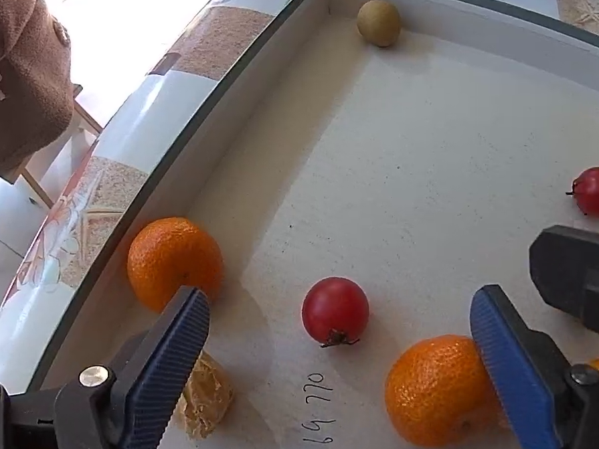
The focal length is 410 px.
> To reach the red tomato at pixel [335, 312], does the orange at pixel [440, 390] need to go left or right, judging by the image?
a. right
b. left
b
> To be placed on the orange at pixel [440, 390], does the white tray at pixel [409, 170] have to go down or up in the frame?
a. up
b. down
b
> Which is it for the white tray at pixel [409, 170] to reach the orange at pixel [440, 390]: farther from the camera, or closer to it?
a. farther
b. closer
b
